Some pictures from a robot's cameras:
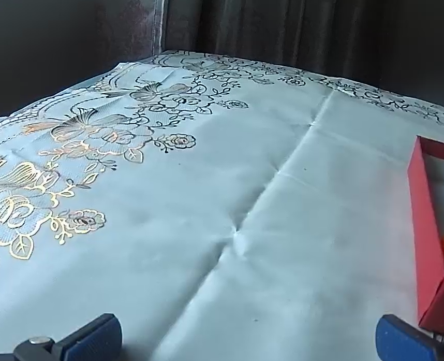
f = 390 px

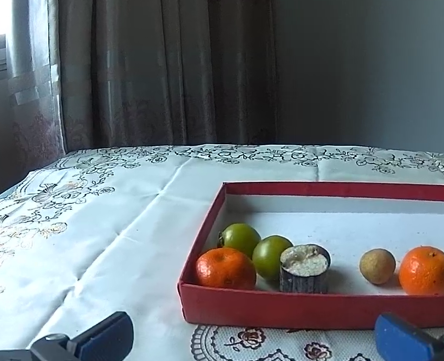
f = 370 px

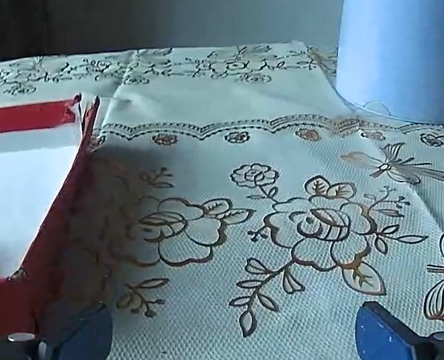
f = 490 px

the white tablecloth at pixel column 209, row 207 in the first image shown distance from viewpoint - 0.236 m
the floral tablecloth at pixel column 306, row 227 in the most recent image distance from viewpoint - 0.258 m
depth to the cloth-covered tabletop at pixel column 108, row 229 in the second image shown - 0.380 m
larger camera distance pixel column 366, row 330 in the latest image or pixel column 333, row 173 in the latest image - pixel column 333, row 173 in the latest image
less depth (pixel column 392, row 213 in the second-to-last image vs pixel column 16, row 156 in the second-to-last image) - pixel column 392, row 213 in the second-to-last image
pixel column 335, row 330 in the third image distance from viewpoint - 0.198 m
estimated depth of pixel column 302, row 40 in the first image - 0.857 m
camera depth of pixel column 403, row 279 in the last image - 0.222 m
